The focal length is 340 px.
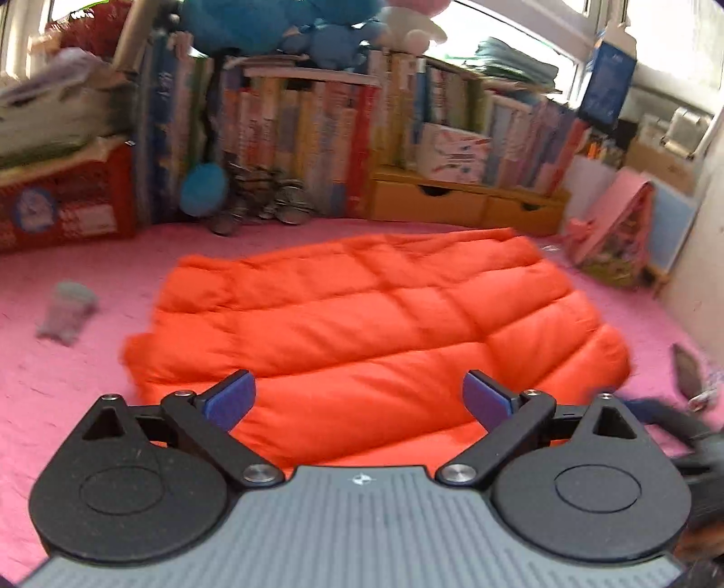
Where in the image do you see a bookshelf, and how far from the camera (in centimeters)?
(317, 136), 47.6 centimeters

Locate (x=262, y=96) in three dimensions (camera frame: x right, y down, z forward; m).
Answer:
(-0.139, -0.279, 0.406)

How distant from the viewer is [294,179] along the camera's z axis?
49.7cm

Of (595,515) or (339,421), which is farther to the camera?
(339,421)

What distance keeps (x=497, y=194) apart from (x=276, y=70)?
1.485 ft

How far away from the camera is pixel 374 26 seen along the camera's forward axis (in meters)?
0.40

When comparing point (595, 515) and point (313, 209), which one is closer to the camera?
point (595, 515)

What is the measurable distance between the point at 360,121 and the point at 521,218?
15.66 inches

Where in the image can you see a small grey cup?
(68, 312)

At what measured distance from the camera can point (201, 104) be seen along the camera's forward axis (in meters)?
0.37

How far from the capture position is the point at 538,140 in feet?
1.96

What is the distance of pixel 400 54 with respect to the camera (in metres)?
0.46

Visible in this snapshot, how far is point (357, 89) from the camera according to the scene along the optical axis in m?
0.44

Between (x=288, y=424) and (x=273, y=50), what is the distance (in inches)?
18.61

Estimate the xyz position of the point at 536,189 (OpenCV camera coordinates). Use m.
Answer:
(0.393, -0.230, 0.656)

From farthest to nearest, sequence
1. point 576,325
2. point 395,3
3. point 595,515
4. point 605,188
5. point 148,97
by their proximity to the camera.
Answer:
point 605,188, point 395,3, point 148,97, point 576,325, point 595,515

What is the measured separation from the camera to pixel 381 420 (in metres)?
0.18

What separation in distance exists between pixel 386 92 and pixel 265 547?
593mm

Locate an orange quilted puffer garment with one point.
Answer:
(376, 326)

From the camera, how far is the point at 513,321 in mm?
259

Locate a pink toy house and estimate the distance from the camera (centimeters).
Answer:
[620, 235], 50.8 centimeters
